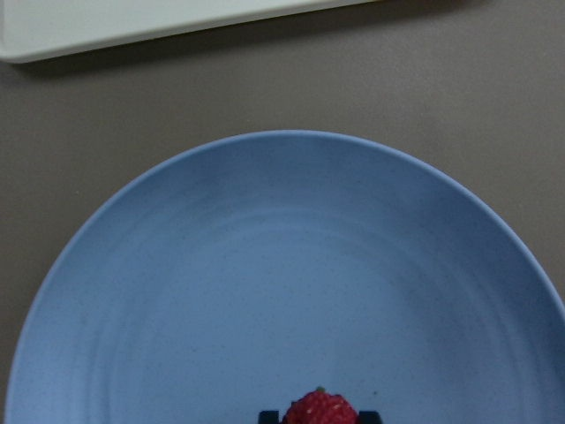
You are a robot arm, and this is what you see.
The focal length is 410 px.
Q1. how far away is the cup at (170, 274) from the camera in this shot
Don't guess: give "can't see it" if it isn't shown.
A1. can't see it

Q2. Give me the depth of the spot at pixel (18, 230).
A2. 20.7 centimeters

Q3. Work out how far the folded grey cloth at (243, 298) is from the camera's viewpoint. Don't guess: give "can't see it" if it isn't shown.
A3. can't see it

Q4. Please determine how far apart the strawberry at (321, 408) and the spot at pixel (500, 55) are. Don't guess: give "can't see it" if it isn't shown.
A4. 18.2 centimeters

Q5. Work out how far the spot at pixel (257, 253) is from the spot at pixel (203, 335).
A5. 4.4 centimeters

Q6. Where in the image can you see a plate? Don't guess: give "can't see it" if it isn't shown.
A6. (282, 283)

